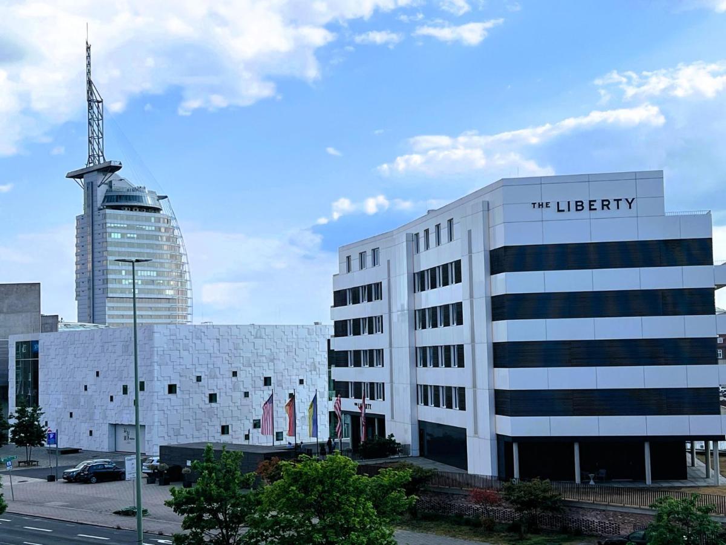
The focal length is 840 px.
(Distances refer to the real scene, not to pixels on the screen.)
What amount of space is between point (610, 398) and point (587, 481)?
561 centimetres

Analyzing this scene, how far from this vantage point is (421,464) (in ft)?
213

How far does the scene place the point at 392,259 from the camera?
241 ft

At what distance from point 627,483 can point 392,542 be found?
25.9 metres

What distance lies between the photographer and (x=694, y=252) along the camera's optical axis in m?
52.6

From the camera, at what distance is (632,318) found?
2073 inches

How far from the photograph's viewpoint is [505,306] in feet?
178

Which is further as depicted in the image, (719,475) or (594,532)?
(719,475)

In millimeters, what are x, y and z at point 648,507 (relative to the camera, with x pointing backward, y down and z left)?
(-42719, 11979, -14576)

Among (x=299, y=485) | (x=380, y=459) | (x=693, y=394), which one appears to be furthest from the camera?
(x=380, y=459)

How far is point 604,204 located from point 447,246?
43.7ft

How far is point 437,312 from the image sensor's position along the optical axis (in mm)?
65500

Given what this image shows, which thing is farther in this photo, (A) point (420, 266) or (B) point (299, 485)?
(A) point (420, 266)

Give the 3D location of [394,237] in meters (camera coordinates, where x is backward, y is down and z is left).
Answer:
(-73.12, -3.10, -2.73)

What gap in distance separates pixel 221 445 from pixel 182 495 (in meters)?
36.5

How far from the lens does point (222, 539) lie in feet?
115

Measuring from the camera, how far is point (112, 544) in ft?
147

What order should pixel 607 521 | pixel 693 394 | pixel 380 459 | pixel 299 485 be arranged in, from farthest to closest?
pixel 380 459 > pixel 693 394 > pixel 607 521 > pixel 299 485

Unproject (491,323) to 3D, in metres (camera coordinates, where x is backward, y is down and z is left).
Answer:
(-56.25, 3.44, -8.65)

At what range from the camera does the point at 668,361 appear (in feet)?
171

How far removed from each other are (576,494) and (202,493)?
21906mm

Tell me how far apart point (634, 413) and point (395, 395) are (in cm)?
2577

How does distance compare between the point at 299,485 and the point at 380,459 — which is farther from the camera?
the point at 380,459
